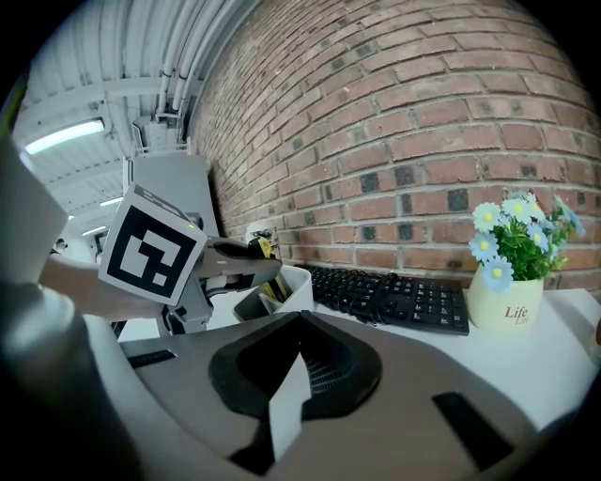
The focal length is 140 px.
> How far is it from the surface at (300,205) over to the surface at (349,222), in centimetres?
16.6
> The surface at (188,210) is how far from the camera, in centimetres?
73.7
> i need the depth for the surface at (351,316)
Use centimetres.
21.4
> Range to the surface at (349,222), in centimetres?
34.2
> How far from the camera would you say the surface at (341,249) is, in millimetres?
380
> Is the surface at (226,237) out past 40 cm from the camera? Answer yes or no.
Yes
